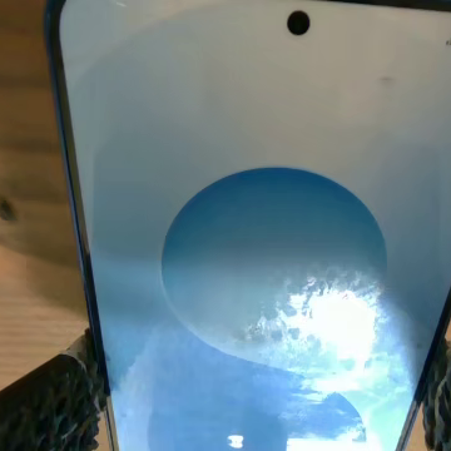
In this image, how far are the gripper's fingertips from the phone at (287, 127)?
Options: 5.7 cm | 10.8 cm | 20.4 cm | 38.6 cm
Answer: 5.7 cm
